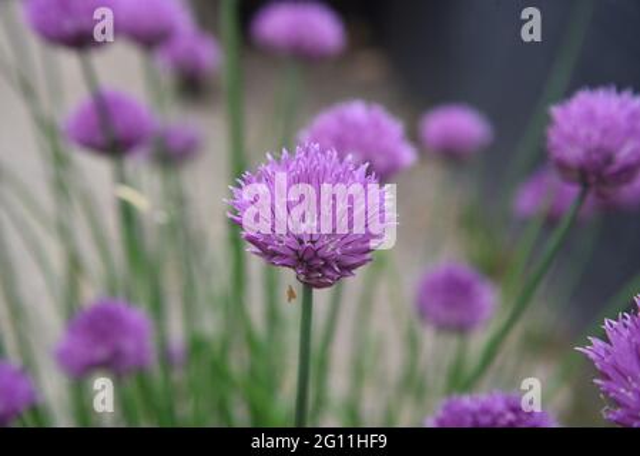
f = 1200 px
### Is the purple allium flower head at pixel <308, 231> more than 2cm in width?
yes

